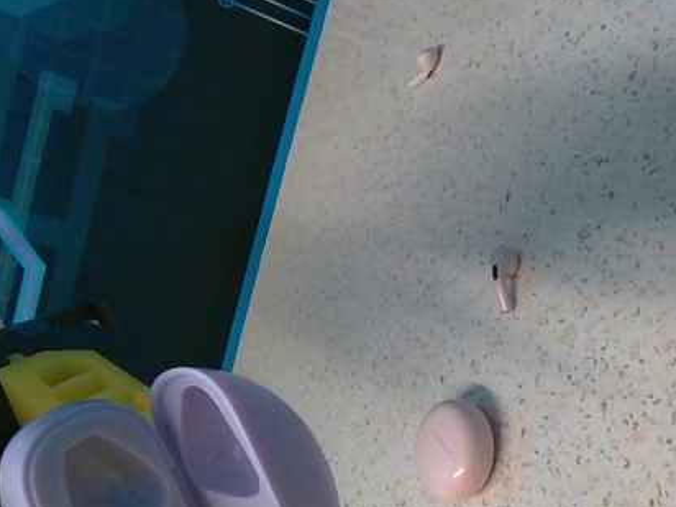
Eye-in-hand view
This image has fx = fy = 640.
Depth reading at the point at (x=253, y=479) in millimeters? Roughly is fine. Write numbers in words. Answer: ninety-six millimetres
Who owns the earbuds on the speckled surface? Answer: I can't tell from the photo.
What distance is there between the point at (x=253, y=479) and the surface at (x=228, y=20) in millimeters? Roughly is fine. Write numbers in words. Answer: seven hundred nineteen millimetres
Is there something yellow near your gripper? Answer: Yes, a yellow part beside it.
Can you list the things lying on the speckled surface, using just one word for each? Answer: Earbuds, case
